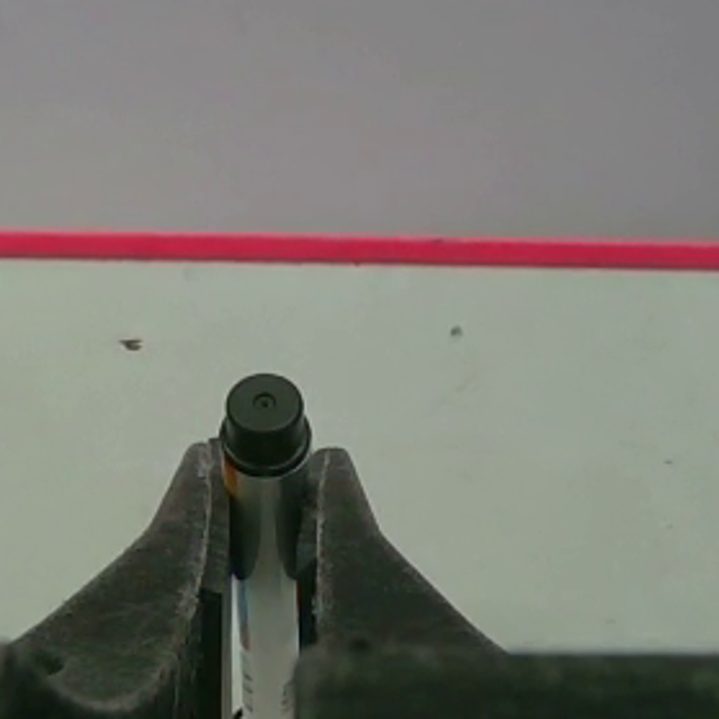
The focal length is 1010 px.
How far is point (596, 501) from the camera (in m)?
0.214
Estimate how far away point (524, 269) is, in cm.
22.1
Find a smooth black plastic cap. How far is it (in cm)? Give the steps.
Position in the image: (261, 436)
Endpoints: (266, 374), (266, 475)
Span in the image = 475 - 374 = 101 px
Actual span ≈ 1.2 cm
Distance = focal length × actual span / span in the image = 1010 × 1.2 / 101 = 12.0 cm
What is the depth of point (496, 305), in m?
0.219
